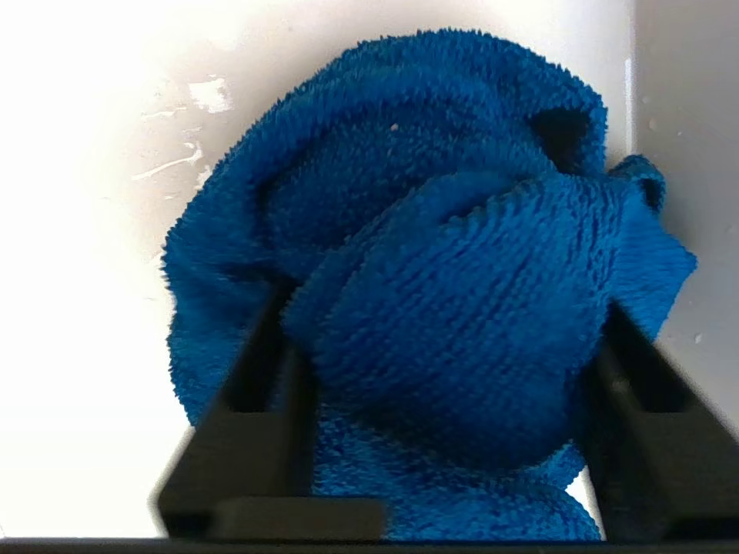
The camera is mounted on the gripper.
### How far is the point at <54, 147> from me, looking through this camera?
15.7cm

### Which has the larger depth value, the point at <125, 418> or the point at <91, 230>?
the point at <125, 418>

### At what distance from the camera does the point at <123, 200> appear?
16.6cm

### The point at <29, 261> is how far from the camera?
16.9cm

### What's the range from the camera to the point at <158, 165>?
16.4cm

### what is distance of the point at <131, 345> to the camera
18.3cm

